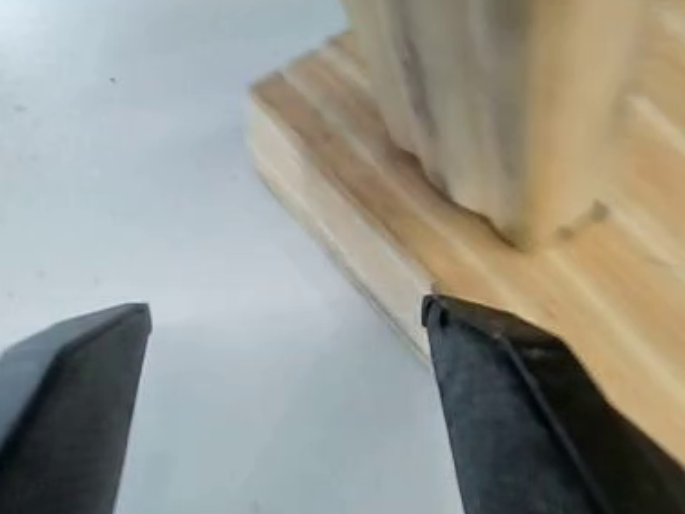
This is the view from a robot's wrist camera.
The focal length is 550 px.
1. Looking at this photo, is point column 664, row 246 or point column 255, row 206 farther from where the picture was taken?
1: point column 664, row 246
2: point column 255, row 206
2
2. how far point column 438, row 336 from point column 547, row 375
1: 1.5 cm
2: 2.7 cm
2
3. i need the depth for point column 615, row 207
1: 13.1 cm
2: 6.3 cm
1
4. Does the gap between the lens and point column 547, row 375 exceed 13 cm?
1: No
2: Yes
1
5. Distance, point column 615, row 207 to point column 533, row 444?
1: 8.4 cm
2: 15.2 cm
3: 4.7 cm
1
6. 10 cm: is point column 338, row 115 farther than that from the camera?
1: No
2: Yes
2
